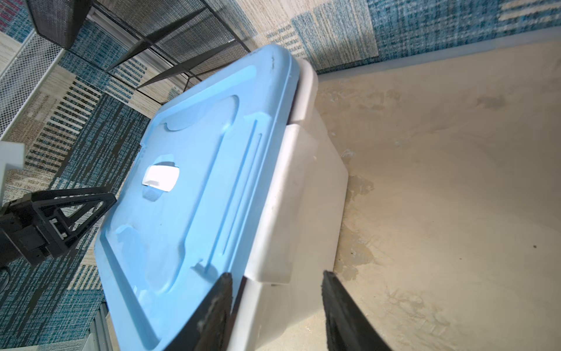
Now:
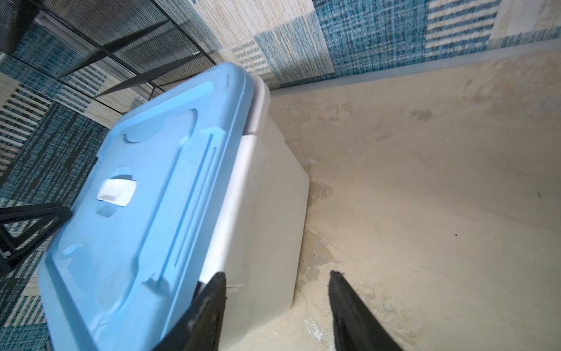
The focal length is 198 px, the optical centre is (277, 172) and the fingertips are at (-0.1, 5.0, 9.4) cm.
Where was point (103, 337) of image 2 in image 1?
[154, 313]
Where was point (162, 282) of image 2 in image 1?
[210, 268]
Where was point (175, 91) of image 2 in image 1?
[215, 78]
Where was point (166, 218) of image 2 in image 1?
[212, 208]
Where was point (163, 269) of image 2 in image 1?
[211, 256]
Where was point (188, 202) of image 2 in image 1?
[233, 190]
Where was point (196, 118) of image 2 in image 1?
[238, 105]
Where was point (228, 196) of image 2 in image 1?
[272, 187]
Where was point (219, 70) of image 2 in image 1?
[263, 52]
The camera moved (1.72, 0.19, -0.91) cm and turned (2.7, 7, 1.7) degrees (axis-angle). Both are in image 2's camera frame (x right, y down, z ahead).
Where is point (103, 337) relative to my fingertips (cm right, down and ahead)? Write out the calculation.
Match in image 1: (154, 313)
Lens distortion: small
With the camera's turn undone = (154, 313) rotated by (-2.7, -7, -1.7) degrees = (117, 346)
Disparity in x = 117 - 103 = 14 px
Pixels from centre = 117 - 277 = -160 px
Depth = (focal length * move right - pixels from centre * move ahead) / disparity = (198 * 1.72 - (-160) * (-0.91)) / 14 = (340.56 - 145.6) / 14 = 194.96 / 14 = 13.9 cm
Right of the camera ≈ -12.3 cm
Down from the camera ≈ 10.8 cm
From the fingertips = (right, down, depth) - fingertips = (-12.3, 10.8, 13.9) - (-0.1, 5.0, 9.4) = (-12.2, 5.8, 4.5) cm
Between the fingers? no
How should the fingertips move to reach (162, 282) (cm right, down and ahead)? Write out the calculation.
Match in image 1: (210, 268)
Lens distortion: small
With the camera's turn undone = (210, 268) rotated by (-2.7, -7, -1.7) degrees = (183, 288)
Disparity in x = 183 - 162 = 21 px
Pixels from centre = 183 - 277 = -94 px
Depth = (focal length * move right - pixels from centre * move ahead) / disparity = (198 * 1.72 - (-94) * (-0.91)) / 21 = (340.56 - 85.54) / 21 = 255.02 / 21 = 12.1 cm
Right of the camera ≈ -7.0 cm
Down from the camera ≈ 6.2 cm
From the fingertips = (right, down, depth) - fingertips = (-7.0, 6.2, 12.1) - (-0.1, 5.0, 9.4) = (-6.9, 1.2, 2.7) cm
Between the fingers? no
